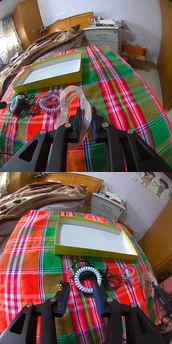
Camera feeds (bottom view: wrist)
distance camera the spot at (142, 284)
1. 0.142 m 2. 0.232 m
2.
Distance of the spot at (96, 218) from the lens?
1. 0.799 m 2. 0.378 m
2.
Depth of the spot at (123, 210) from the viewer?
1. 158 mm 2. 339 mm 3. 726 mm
3.
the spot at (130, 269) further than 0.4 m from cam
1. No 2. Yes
1.
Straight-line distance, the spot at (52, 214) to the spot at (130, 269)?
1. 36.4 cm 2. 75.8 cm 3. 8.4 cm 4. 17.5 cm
1.
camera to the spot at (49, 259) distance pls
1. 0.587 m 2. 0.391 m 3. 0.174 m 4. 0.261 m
3.
